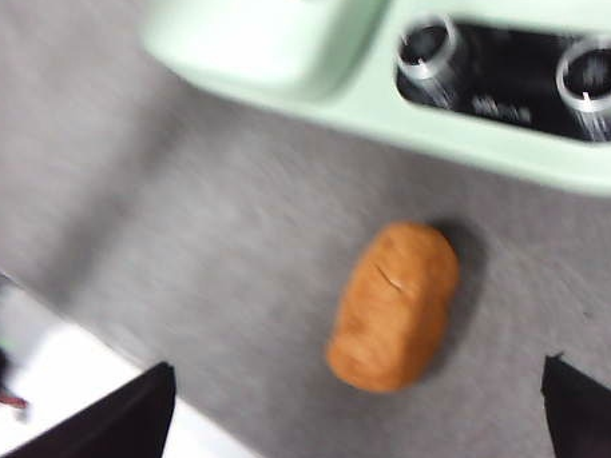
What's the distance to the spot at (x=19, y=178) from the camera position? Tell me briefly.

The camera sees the spot at (x=19, y=178) at a depth of 61.2 centimetres.

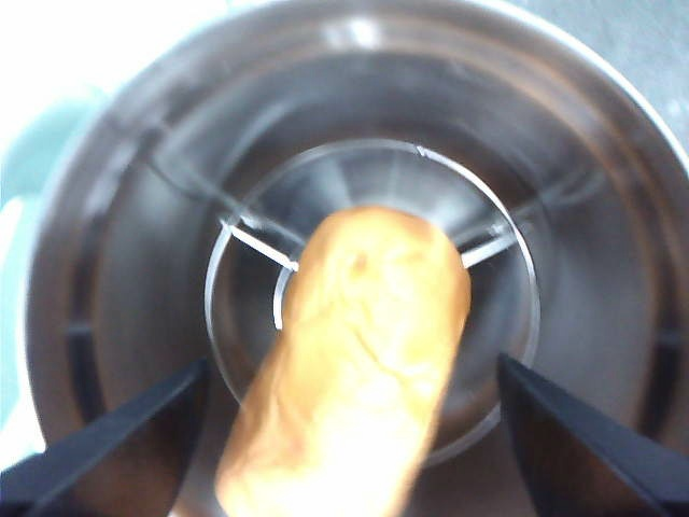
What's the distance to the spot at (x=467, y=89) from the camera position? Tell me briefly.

The camera sees the spot at (x=467, y=89) at a depth of 14.5 centimetres.

